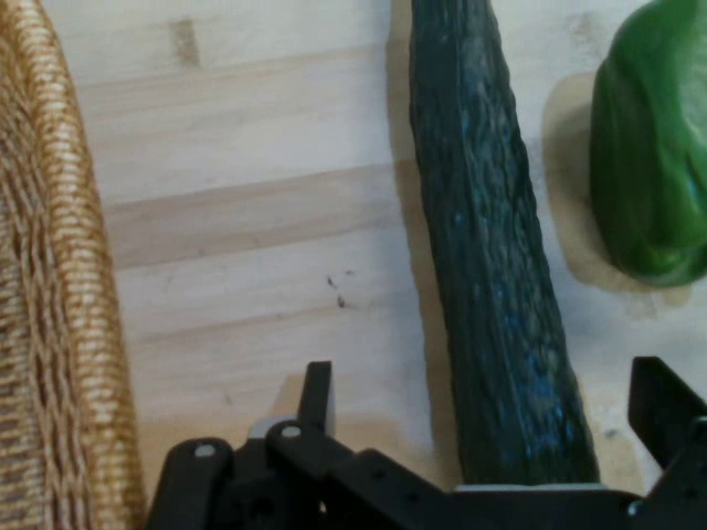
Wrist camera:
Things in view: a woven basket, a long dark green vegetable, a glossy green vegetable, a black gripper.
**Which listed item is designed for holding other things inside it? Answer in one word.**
Basket

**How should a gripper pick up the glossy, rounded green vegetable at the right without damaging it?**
Gently, with light pressure around its sides

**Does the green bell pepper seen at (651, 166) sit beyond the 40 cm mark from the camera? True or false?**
false

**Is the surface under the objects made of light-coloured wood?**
Yes, it is a pale wooden surface with visible grain.

